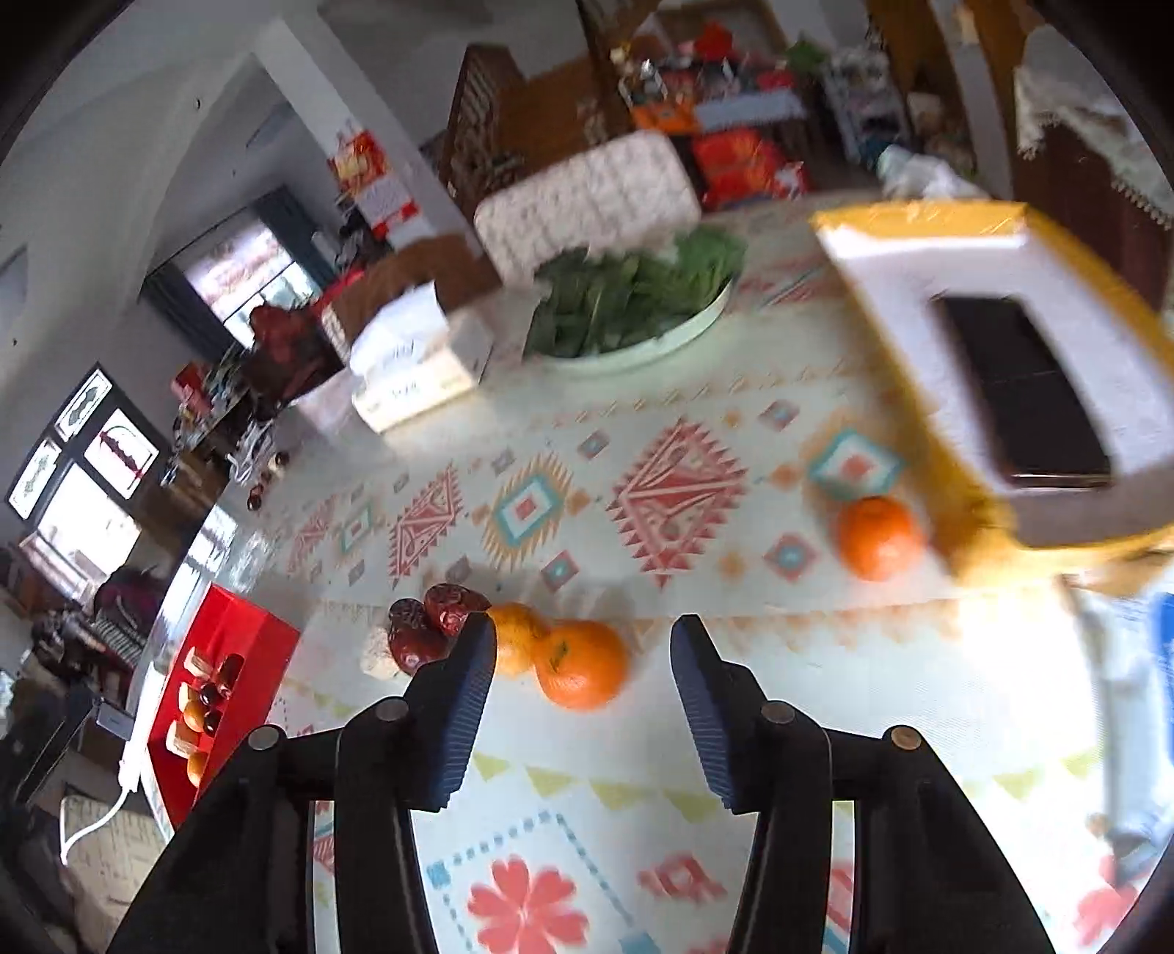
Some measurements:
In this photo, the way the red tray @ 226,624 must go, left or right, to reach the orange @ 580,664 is right.
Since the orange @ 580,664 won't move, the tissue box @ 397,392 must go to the right in the image to meet it.
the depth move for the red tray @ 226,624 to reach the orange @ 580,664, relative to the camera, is closer
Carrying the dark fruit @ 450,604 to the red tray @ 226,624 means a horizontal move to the left in the frame.
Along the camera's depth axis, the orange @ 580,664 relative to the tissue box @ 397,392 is closer.
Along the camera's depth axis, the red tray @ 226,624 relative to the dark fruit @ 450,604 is farther.
